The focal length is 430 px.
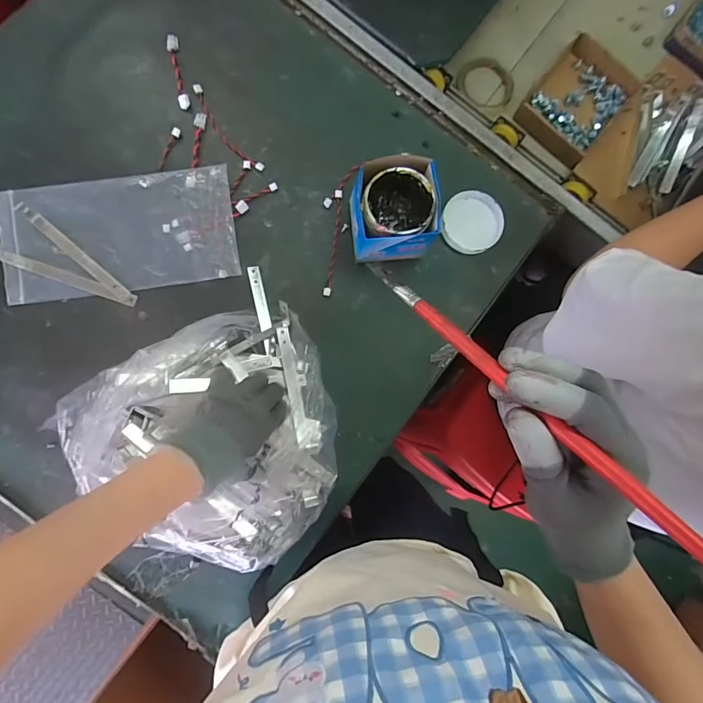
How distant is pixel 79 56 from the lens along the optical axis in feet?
1.943

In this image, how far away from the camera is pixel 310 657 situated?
0.232 m

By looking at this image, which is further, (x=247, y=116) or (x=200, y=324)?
(x=247, y=116)

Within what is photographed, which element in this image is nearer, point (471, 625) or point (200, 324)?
point (471, 625)

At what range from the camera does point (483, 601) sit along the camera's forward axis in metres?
0.281

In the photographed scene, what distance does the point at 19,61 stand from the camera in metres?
0.580

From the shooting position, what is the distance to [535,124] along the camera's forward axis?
0.710 m

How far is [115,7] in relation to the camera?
601 mm

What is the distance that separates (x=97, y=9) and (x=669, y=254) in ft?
2.691

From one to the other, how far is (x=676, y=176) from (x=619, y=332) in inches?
19.53

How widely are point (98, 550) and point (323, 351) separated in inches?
13.51

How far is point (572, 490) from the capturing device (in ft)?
0.758

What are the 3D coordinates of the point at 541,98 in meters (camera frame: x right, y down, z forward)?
(0.324, -0.430, 0.728)

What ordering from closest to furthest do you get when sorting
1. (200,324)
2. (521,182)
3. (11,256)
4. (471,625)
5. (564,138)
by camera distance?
1. (471,625)
2. (200,324)
3. (11,256)
4. (521,182)
5. (564,138)

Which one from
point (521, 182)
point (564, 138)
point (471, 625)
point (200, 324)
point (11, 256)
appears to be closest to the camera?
point (471, 625)

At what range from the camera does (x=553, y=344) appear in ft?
1.693

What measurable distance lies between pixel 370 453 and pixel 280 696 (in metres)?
0.375

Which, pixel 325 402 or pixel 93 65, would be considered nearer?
pixel 325 402

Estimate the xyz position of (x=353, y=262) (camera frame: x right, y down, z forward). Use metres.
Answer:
(0.003, -0.124, 0.595)

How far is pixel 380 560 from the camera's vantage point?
14.56 inches

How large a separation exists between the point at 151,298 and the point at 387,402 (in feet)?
1.135

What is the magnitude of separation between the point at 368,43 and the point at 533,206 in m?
0.344

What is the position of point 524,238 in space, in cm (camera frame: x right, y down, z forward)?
(25.4, -16.6, 62.6)
